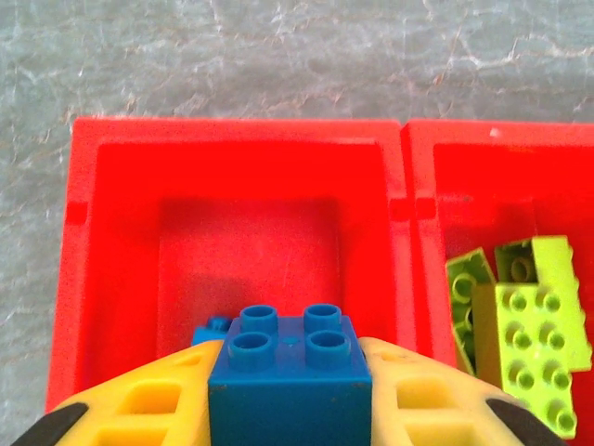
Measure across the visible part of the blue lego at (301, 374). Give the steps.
True size: about 3.0 cm
Opposite edges: (211, 374), (369, 374)
Apparent size = 369 - 211 = 158 px
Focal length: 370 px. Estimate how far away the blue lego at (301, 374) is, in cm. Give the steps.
Distance = focal length * true size / apparent size = 370 * 3.0 / 158 = 7.0 cm
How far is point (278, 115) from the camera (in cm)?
21.9
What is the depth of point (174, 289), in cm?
19.2
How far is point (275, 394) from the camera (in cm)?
6.7
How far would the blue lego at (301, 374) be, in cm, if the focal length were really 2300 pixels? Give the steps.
Distance = focal length * true size / apparent size = 2300 * 3.0 / 158 = 43.7 cm
